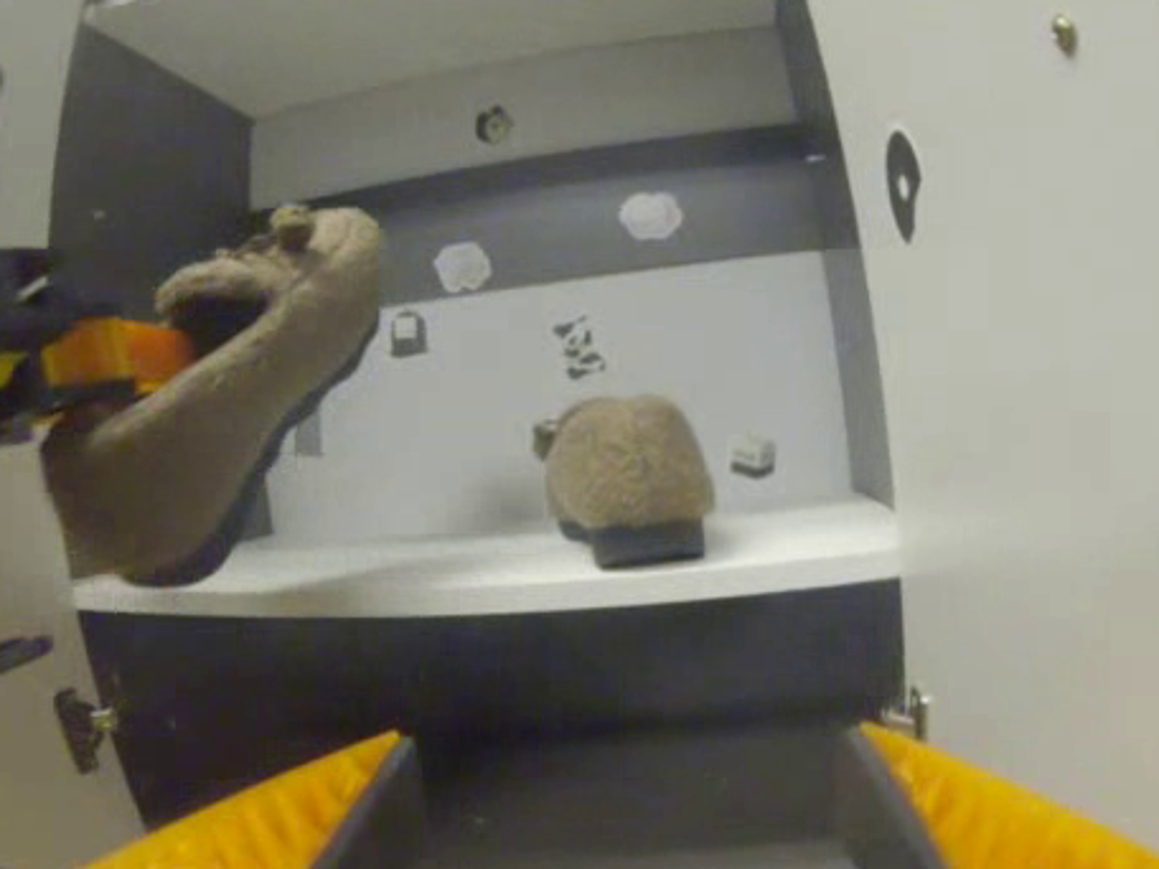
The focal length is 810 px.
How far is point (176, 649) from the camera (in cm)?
46.5
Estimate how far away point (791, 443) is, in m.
0.622
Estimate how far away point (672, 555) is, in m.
0.368
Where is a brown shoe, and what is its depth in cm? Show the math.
Location: (629, 484)
Edges: (548, 490), (707, 470)
Apparent span = sqrt((707 - 548)^2 + (490 - 470)^2) = 160 px
Real span ≈ 7.6 cm
Depth = focal length * real span / apparent span = 810 * 7.6 / 160 = 38.5 cm
